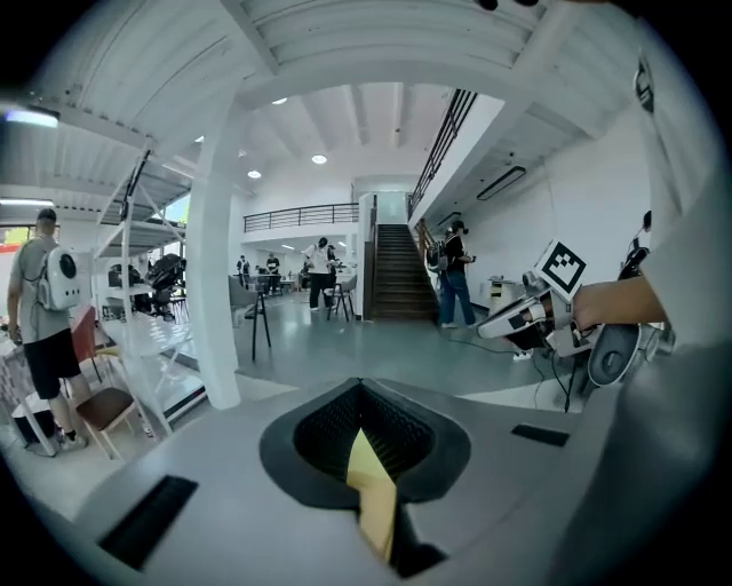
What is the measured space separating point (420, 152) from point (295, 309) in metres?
7.312

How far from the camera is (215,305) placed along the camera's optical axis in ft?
3.282

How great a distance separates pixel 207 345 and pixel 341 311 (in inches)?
98.15

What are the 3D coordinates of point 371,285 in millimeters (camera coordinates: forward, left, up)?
(2719, -135, 125)

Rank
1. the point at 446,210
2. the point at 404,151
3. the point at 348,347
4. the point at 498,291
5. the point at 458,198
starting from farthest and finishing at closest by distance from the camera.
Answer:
the point at 404,151, the point at 446,210, the point at 458,198, the point at 498,291, the point at 348,347

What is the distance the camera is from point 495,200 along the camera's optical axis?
269.4 centimetres

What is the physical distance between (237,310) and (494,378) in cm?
226.9

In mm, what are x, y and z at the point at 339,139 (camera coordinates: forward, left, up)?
(5117, 873, 5766)

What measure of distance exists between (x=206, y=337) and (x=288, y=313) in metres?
2.254

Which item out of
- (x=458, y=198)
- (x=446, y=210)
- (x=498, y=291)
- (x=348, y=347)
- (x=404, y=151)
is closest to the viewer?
(x=348, y=347)

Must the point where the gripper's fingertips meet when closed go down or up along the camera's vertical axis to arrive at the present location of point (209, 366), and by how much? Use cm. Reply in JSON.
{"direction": "down", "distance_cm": 47.8}

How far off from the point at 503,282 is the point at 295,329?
3.168m

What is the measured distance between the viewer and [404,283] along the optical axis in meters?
3.538

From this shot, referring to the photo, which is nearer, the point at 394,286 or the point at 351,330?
the point at 351,330

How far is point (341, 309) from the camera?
335.2cm

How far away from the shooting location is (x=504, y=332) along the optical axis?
211 mm

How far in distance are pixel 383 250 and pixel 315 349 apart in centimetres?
367.7

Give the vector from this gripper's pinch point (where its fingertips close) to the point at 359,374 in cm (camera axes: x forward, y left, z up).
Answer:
(118.8, 3.1, -59.8)

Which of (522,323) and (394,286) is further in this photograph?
(394,286)

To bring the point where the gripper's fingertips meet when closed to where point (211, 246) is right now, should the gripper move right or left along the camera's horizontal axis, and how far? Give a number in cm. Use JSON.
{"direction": "left", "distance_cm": 104.5}

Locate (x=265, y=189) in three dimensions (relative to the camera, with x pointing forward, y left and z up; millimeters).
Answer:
(5958, 4008, 4324)

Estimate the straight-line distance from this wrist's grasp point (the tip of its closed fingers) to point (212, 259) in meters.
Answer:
1.375

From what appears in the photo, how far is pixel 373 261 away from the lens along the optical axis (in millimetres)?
2737

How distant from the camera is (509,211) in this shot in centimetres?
239.8

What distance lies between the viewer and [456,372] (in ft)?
4.140

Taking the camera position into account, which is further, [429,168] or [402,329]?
[429,168]

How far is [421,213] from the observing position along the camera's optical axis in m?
4.172
